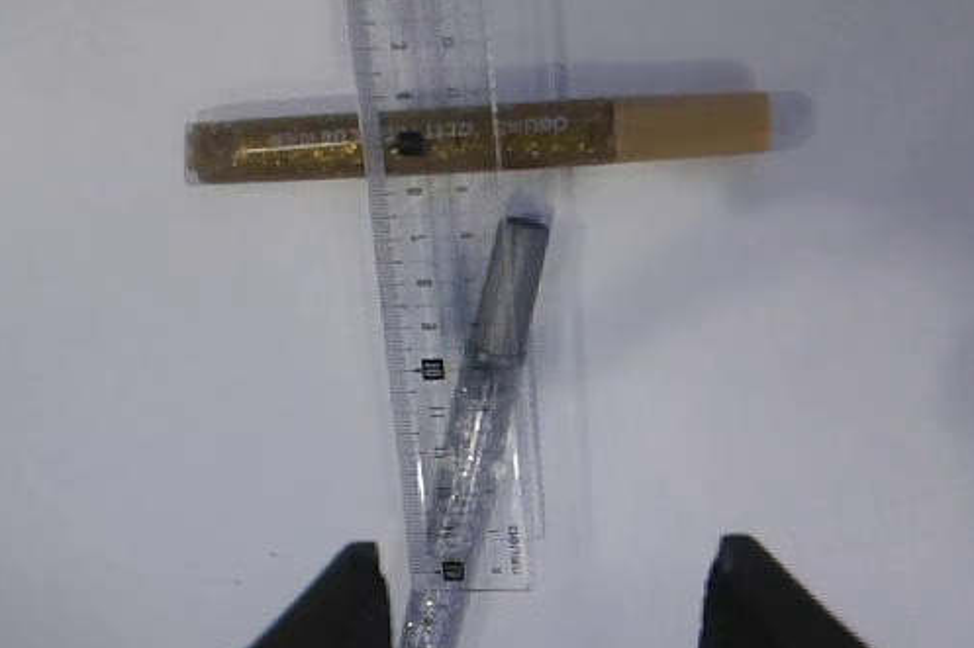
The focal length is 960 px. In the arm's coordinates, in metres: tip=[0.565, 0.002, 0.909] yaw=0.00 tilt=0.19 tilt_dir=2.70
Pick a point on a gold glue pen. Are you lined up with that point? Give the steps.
Gold glue pen: at (590, 132)
Going straight down, the gripper lands at: (613, 316)
Error right in the image ≈ -0.005 m
Error up in the image ≈ 0.043 m
Image right, in the arm's axes = (cos(yaw), sin(yaw)) = (cos(0.00), sin(0.00)) = (1.000, 0.000)
Image up, in the arm's axes = (-sin(yaw), cos(yaw)) = (0.000, 1.000)
Move = error right × image right + error up × image up = -0.005 × (1.000, 0.000) + 0.043 × (0.000, 1.000) = (-0.005, 0.043) m
New position = tip + move = (0.565, 0.002) + (-0.005, 0.043) = (0.560, 0.045) m
Length of the move = √((-0.005)² + 0.043²) = 0.043 m
Lined up (within 0.02 m)? 0.043 ≥ 0.02, so no
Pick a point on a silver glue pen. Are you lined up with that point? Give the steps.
Silver glue pen: at (494, 357)
Going straight down, the gripper lands at: (613, 316)
Error right in the image ≈ -0.026 m
Error up in the image ≈ -0.008 m
Image right, in the arm's axes = (cos(yaw), sin(yaw)) = (cos(0.00), sin(0.00)) = (1.000, 0.000)
Image up, in the arm's axes = (-sin(yaw), cos(yaw)) = (0.000, 1.000)
Move = error right × image right + error up × image up = -0.026 × (1.000, 0.000) + (-0.008) × (0.000, 1.000) = (-0.026, -0.008) m
New position = tip + move = (0.565, 0.002) + (-0.026, -0.008) = (0.539, -0.006) m
Length of the move = √((-0.026)² + (-0.008)²) = 0.027 m
Lined up (within 0.02 m)? 0.027 ≥ 0.02, so no
